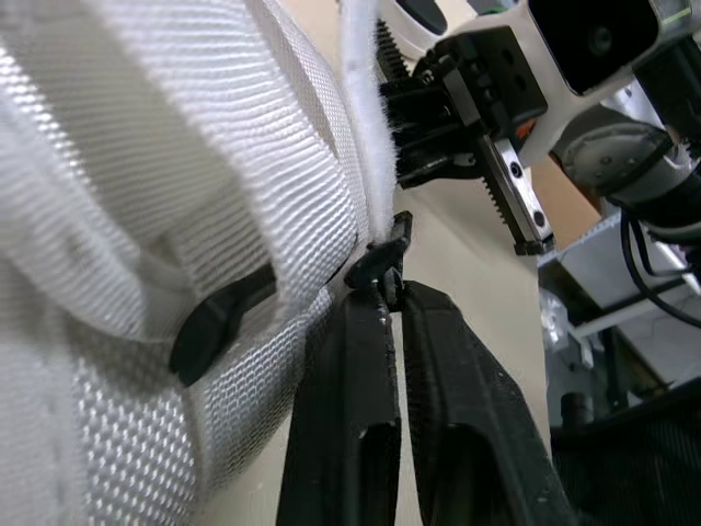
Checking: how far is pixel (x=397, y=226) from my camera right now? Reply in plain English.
I'd say 95 mm.
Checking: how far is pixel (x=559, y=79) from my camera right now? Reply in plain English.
I'd say 149 mm.
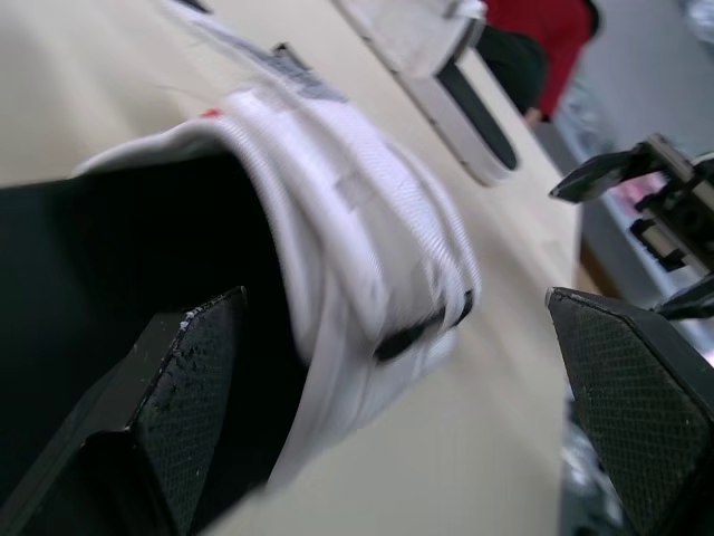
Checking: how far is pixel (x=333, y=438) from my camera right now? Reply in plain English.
I'd say 98 mm.
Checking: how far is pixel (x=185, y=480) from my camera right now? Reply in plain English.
I'd say 69 mm.
